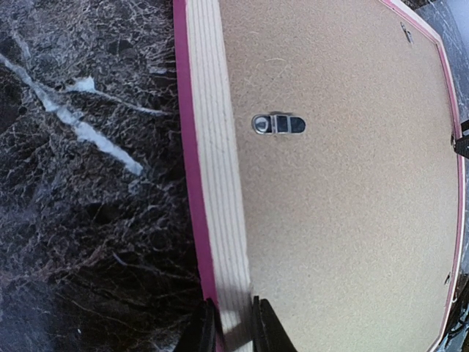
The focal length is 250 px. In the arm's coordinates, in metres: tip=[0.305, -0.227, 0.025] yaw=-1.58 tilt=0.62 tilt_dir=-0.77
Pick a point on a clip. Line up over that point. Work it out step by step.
Clip: pixel (278, 124)
Where the gripper would land: (224, 301)
Gap right in the image ≈ 0.027 m
Gap up in the image ≈ 0.077 m
Image right, in the arm's axes = (cos(yaw), sin(yaw)) = (cos(-1.58), sin(-1.58)) = (-0.009, -1.000)
Image up, in the arm's axes = (-sin(yaw), cos(yaw)) = (1.000, -0.009)
Move = gap right × image right + gap up × image up = 0.027 × (-0.009, -1.000) + 0.077 × (1.000, -0.009) = (0.077, -0.028) m
Goal = tip + move = (0.305, -0.227) + (0.077, -0.028) = (0.382, -0.255) m
Distance to move = √(0.077² + (-0.028)²) = 0.082 m
Lined up before the move (within 0.02 m)? 0.082 ≥ 0.02, so no
